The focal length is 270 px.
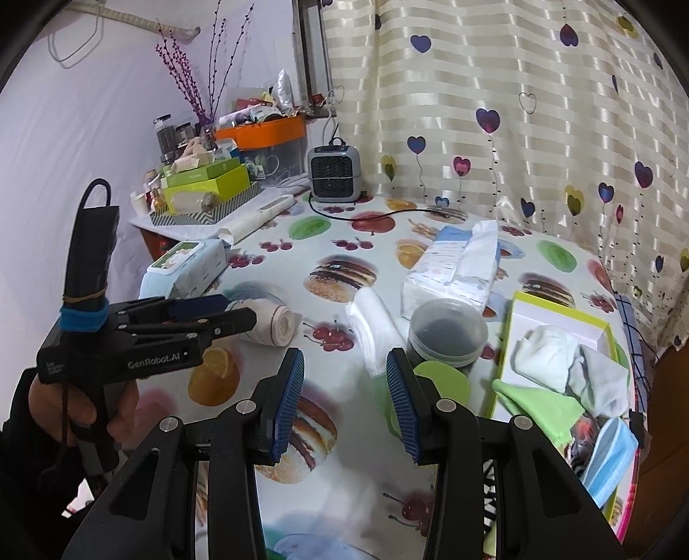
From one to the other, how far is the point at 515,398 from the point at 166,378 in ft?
1.162

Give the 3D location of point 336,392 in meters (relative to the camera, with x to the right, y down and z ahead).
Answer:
(-0.006, 0.097, 0.236)

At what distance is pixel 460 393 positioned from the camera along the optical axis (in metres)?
0.159

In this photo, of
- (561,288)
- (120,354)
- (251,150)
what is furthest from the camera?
(251,150)

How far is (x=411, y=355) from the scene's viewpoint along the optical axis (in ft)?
0.717

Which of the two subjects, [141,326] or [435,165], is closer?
[141,326]

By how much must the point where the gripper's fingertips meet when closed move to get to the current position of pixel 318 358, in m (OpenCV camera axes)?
(-0.026, 0.036, 0.139)

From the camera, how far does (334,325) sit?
0.993ft

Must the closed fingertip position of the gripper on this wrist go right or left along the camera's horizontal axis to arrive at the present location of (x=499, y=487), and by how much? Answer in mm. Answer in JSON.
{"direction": "right", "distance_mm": 45}

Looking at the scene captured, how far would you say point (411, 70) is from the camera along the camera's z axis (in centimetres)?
45.3

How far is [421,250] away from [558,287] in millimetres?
237

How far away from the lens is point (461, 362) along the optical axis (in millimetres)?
185

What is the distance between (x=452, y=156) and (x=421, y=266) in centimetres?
44.9

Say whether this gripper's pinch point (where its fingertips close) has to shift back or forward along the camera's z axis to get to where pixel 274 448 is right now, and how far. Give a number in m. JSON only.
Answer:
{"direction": "back", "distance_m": 0.066}

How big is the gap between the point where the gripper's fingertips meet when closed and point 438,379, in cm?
8.3

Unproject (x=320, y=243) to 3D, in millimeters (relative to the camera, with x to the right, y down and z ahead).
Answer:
(-39, -79, 453)

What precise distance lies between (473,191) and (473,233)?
372 millimetres

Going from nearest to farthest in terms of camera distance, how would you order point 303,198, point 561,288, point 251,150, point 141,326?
point 141,326
point 561,288
point 303,198
point 251,150

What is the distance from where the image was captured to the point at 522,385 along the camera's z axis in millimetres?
206

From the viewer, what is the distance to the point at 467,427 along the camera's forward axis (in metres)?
0.066

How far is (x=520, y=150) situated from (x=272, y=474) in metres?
0.726

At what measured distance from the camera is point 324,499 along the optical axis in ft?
0.516

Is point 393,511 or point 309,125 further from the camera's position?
point 309,125

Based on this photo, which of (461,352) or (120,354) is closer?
(120,354)

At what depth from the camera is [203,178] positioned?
23.65 inches

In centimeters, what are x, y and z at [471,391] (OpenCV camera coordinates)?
(12.2, 9.7, 21.7)

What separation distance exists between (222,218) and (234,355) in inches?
18.39
